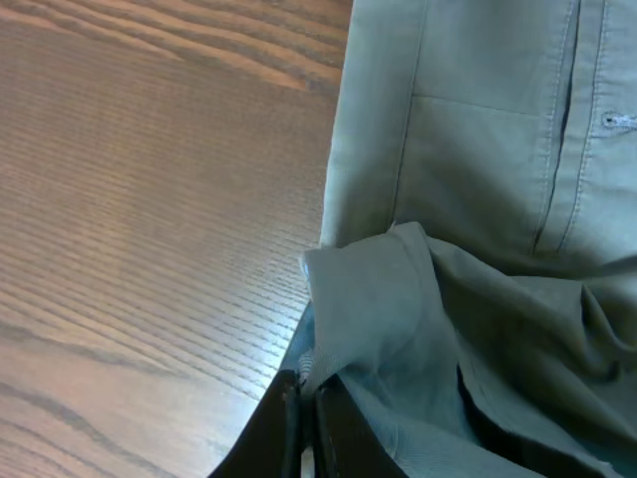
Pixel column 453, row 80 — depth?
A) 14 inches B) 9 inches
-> B) 9 inches
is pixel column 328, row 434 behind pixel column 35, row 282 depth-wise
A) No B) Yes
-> A) No
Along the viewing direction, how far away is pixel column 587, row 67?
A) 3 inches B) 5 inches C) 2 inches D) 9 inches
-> D) 9 inches
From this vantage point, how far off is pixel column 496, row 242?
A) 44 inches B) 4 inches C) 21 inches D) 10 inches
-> D) 10 inches
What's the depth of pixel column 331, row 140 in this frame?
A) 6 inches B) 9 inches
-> B) 9 inches
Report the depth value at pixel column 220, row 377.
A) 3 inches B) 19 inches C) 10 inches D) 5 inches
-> C) 10 inches
